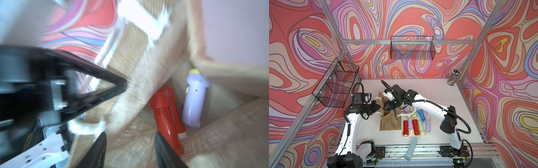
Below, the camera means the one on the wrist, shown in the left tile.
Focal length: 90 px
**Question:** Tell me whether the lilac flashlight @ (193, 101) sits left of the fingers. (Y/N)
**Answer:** N

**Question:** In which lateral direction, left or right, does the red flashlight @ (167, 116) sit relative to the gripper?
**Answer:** Right, I think.

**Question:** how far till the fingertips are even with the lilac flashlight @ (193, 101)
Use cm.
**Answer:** Approximately 11.2 centimeters.

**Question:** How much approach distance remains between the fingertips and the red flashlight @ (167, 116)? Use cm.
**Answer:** Around 9.1 centimeters to go.

